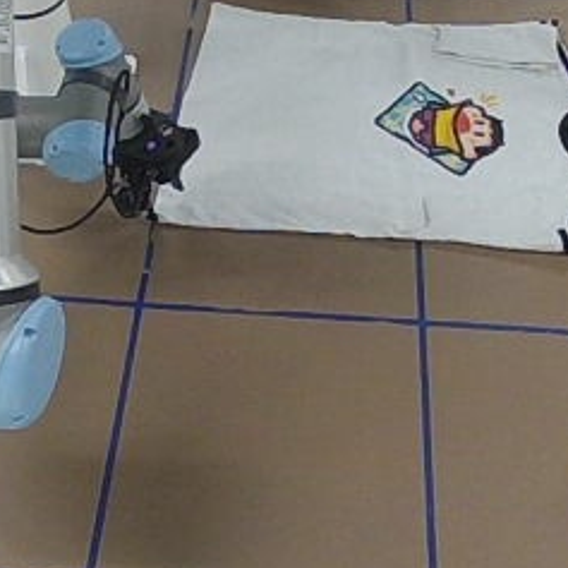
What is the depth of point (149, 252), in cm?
130.9
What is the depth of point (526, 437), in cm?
113.4
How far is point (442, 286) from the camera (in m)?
1.272
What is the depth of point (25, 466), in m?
1.107
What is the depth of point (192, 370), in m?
1.192
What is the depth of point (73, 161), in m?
1.027
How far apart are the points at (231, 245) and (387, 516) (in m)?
0.472
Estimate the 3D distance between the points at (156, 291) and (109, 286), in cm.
7.0
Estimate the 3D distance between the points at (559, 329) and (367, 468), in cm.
35.3
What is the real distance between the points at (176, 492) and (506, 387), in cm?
46.0
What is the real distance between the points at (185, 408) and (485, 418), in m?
0.390
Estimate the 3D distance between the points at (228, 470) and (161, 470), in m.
0.084
